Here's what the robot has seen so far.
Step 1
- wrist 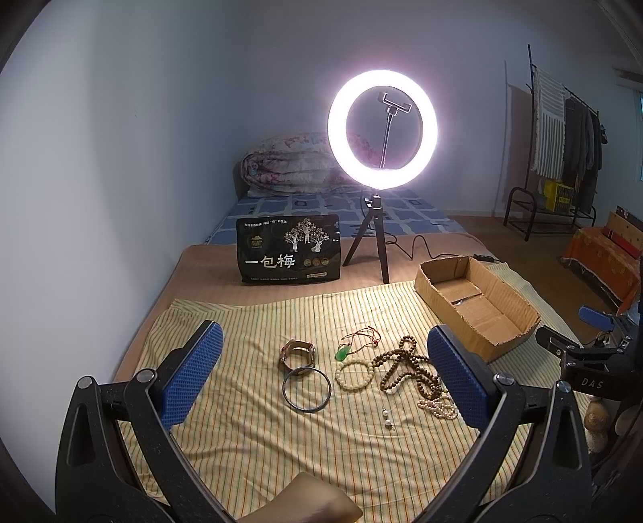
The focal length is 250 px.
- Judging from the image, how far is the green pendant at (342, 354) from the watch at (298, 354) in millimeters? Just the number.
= 74
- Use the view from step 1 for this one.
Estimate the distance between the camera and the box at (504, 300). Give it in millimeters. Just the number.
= 429
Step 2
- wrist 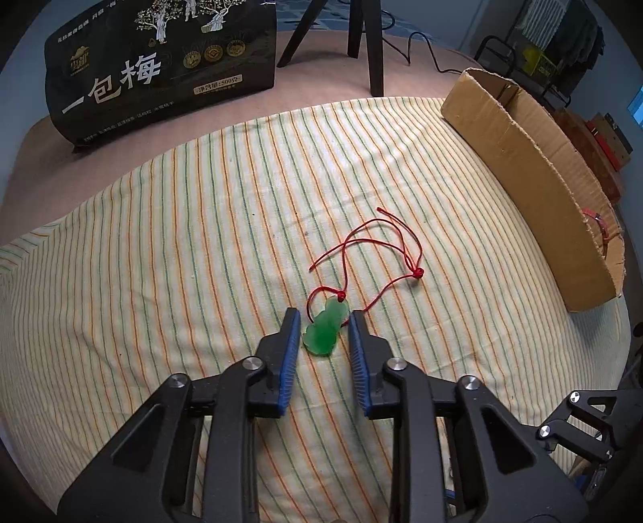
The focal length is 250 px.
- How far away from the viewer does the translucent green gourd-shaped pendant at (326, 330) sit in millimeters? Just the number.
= 121
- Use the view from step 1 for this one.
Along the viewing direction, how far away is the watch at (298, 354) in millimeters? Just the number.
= 390
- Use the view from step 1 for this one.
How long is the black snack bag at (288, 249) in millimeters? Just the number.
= 239
